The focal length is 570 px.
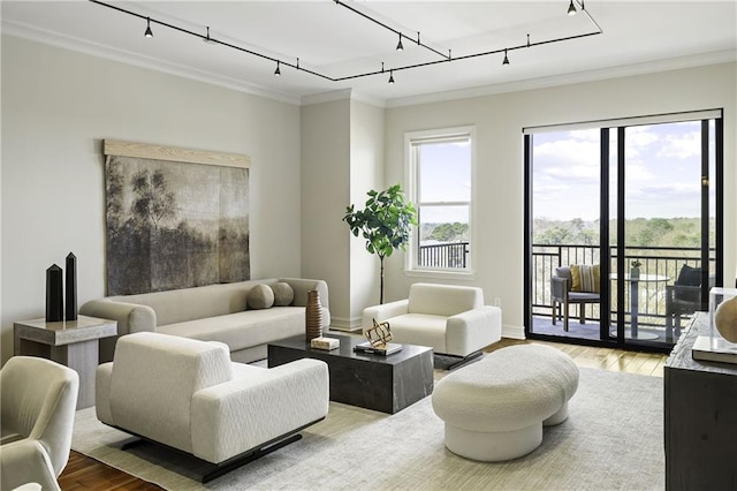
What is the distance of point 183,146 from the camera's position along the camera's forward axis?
5.75 meters

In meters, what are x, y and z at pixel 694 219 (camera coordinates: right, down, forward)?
(3.13, -0.25, 5.47)

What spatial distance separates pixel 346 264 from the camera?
269 inches

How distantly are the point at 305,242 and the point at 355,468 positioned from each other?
4.42m

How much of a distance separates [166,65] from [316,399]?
3842 millimetres

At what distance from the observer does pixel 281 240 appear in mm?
6965

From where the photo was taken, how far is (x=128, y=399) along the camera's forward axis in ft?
9.99

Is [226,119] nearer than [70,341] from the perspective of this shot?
No

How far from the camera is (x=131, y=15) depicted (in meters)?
4.29

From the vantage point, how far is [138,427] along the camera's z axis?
3.02 meters

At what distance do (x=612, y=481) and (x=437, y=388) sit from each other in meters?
0.99

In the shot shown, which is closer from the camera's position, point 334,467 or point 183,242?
point 334,467

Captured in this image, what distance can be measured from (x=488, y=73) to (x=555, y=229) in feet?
6.07

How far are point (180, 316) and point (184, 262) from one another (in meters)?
0.64

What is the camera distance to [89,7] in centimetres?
412

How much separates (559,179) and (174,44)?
4115mm

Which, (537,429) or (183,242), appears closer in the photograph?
(537,429)

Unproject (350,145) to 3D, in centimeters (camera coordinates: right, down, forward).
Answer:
(-21, -118, 677)

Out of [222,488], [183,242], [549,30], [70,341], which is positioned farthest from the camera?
[183,242]

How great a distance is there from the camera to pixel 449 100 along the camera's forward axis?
683cm

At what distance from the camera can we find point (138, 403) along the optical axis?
118 inches

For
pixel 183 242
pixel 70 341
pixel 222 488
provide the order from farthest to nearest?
pixel 183 242
pixel 70 341
pixel 222 488

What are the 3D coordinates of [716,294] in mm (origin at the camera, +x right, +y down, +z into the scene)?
(1766, 248, 2891)
